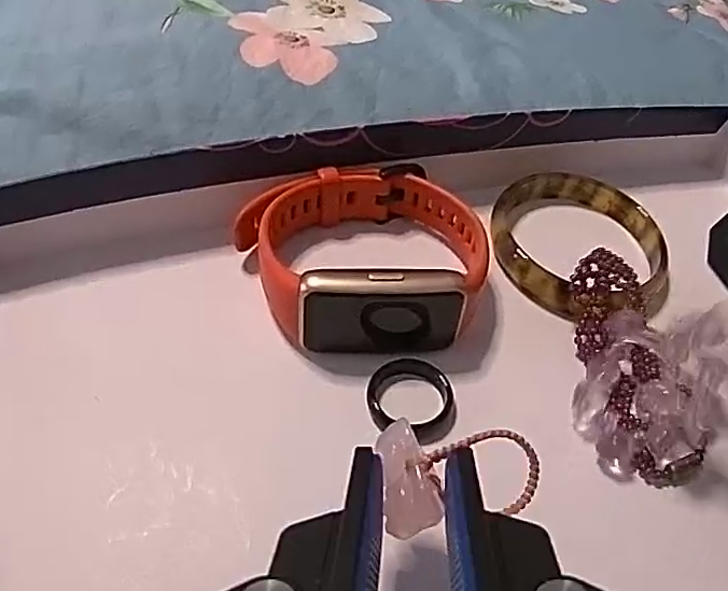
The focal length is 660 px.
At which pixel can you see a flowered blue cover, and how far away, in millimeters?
(186, 19), 400 millimeters

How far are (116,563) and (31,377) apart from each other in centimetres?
6.0

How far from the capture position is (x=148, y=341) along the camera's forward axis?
17.7 centimetres

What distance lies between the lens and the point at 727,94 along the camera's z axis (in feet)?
1.61

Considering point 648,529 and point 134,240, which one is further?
point 134,240

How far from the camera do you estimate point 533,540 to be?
9.3 centimetres

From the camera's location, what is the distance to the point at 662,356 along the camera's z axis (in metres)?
0.17

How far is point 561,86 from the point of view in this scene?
434 millimetres

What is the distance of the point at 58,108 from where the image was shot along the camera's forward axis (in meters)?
0.35

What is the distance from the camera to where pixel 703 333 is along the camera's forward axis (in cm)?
19.1

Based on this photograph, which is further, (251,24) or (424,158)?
(251,24)

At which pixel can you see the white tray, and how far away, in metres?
(57,427), 0.157 metres

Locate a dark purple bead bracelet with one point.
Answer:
(605,280)

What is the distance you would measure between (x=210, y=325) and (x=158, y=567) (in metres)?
0.07

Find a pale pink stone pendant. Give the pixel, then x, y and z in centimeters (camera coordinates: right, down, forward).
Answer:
(410, 487), at (0.9, 3.9, 13.2)

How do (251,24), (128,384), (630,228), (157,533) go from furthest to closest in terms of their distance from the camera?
(251,24), (630,228), (128,384), (157,533)

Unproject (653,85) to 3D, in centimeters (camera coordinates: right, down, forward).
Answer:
(22.6, -16.7, 47.0)

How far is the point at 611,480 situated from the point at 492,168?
11.4cm

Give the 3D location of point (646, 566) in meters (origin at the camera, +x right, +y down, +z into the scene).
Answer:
(0.069, 0.068, 0.144)

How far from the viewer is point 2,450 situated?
150 millimetres

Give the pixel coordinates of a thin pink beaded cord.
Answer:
(503, 456)

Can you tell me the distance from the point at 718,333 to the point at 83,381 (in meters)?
0.19
